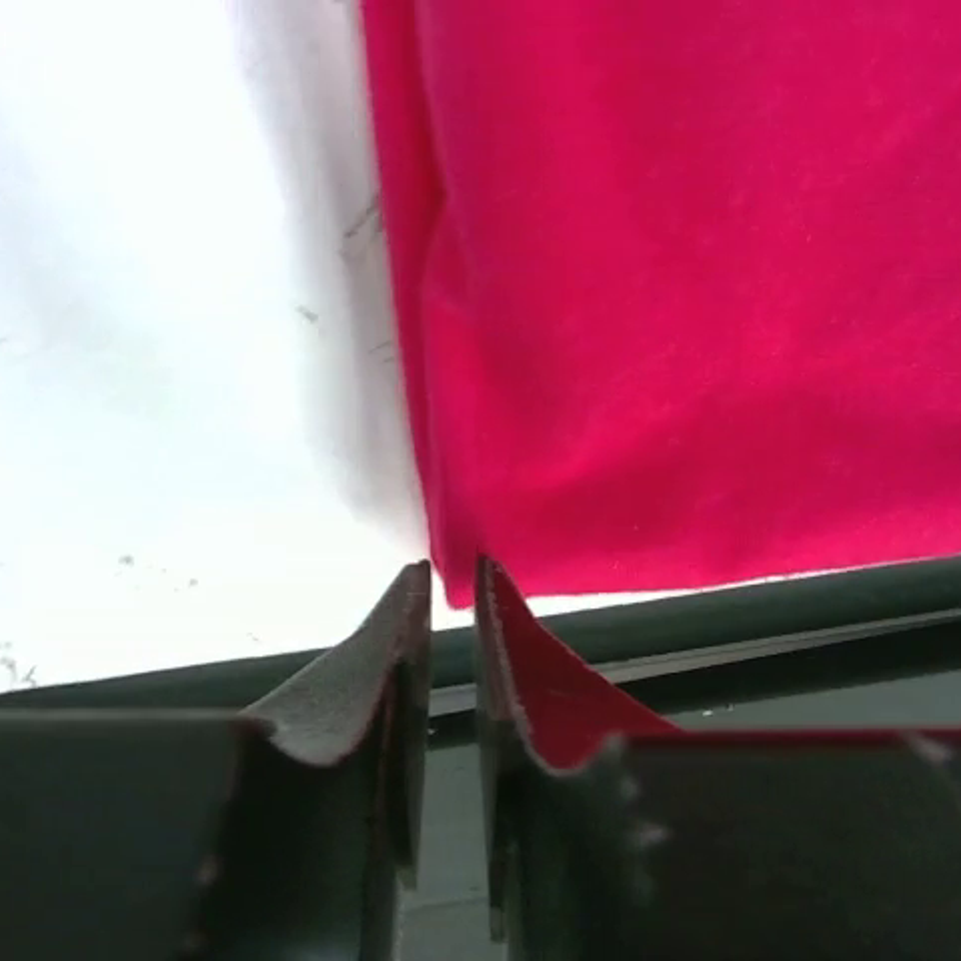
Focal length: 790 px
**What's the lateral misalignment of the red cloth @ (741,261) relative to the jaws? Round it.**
right by 2 inches

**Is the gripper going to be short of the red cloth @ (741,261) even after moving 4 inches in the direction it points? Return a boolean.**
false

